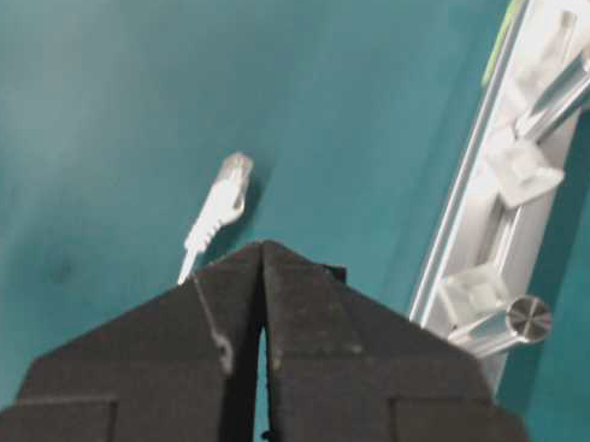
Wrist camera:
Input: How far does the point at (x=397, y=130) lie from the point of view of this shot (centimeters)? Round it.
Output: It's roughly 31 centimeters from the lens.
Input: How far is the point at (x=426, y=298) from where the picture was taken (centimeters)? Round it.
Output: The depth is 26 centimeters.
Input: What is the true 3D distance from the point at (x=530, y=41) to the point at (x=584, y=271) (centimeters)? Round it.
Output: 9 centimeters or so.
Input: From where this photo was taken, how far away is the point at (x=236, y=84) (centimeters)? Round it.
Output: Somewhere near 30 centimeters.
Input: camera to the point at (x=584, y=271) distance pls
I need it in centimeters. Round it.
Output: Roughly 29 centimeters.
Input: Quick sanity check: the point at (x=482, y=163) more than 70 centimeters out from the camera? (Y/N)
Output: N
